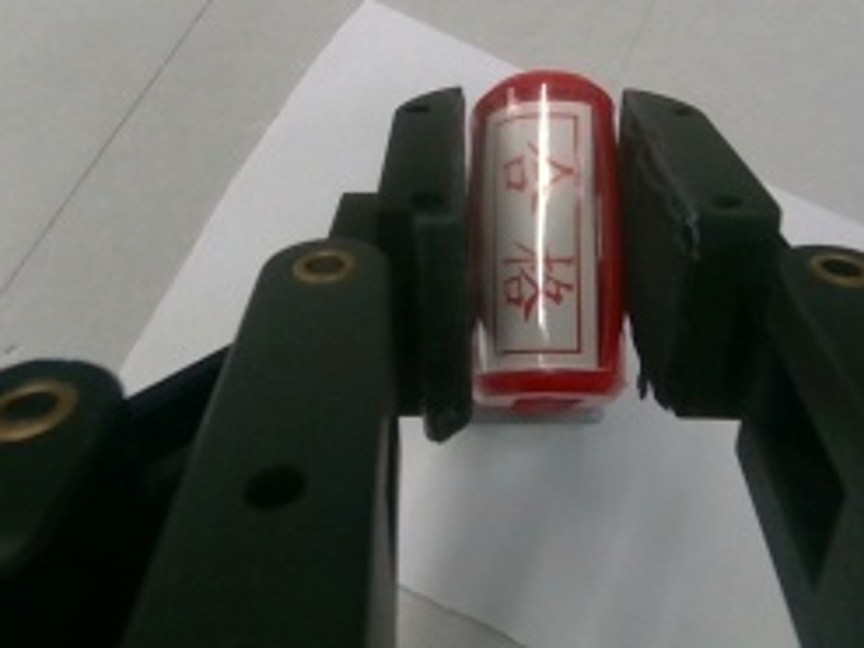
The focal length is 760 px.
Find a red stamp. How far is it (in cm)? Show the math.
Pixel: (547, 236)
Edges: (543, 71), (548, 414)
Size in pixels = sqrt((548 - 543)^2 + (414 - 71)^2) = 343 px
Actual size: about 4.8 cm
Depth = focal length * actual size / size in pixels = 760 * 4.8 / 343 = 10.6 cm
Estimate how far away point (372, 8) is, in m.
0.174
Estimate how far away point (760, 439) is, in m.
0.083
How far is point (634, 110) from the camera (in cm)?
10.8
